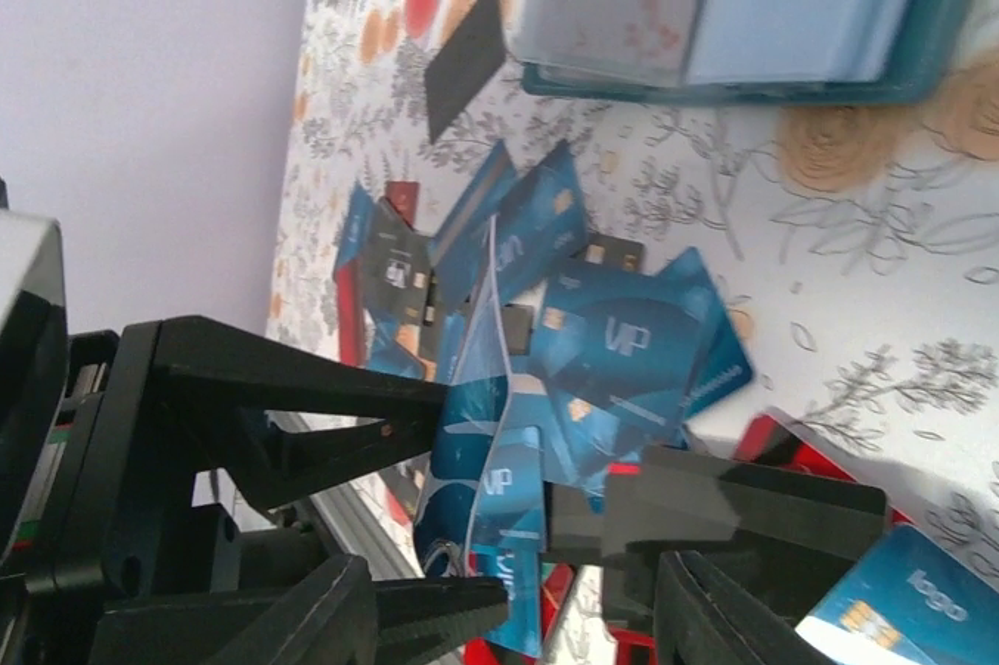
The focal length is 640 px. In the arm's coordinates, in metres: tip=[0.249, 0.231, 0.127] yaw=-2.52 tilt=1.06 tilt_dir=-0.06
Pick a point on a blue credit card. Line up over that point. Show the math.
Blue credit card: pixel (918, 627)
Where the gripper would land: (878, 528)
Gap right in the image: about 0.008 m
Gap up in the image: about -0.022 m
Image right, in the arm's axes = (cos(yaw), sin(yaw)) = (cos(-2.52), sin(-2.52)) = (-0.813, -0.582)
Image up, in the arm's axes = (-sin(yaw), cos(yaw)) = (0.582, -0.813)
Move = gap right * image right + gap up * image up = 0.008 * (-0.813, -0.582) + (-0.022) * (0.582, -0.813) = (-0.019, 0.013) m
New position = tip + move = (0.249, 0.231) + (-0.019, 0.013) = (0.230, 0.244) m
Distance to move = sqrt((-0.019)^2 + 0.013^2) = 0.023 m
Lined up already (within 0.02 m)? 0.023 >= 0.02, so no
